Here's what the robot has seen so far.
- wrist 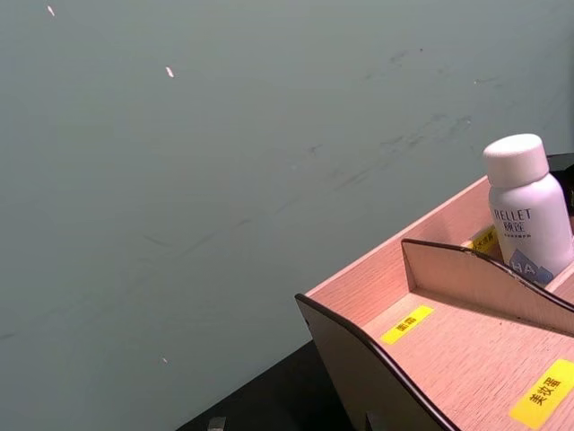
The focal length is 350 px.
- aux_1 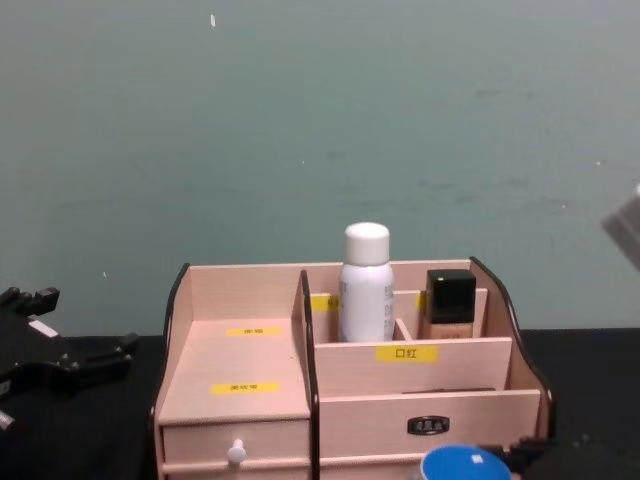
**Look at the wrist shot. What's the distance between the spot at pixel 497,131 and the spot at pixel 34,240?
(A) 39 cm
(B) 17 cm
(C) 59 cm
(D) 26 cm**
C

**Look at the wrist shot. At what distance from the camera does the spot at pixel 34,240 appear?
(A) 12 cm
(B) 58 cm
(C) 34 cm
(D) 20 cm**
C

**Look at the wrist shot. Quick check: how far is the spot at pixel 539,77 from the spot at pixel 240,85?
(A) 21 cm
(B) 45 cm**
B

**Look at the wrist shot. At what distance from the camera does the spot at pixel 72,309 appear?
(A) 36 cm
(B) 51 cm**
A

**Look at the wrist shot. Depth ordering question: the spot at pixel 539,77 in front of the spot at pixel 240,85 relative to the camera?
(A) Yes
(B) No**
B

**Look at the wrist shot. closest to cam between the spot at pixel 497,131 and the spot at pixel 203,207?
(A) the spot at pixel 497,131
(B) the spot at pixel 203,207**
B

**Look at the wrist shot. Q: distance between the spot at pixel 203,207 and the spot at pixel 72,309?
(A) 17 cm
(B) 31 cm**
A

